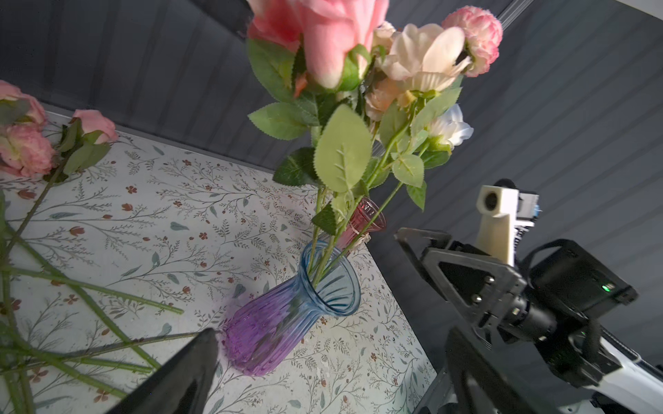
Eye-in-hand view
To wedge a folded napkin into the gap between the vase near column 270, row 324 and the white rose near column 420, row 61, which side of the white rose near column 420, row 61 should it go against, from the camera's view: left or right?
Left.
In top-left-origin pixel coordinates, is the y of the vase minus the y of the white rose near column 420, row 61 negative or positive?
Positive.
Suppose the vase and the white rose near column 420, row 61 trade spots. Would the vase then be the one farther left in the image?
No.
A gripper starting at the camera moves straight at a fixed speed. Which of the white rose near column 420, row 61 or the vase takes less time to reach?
The white rose.
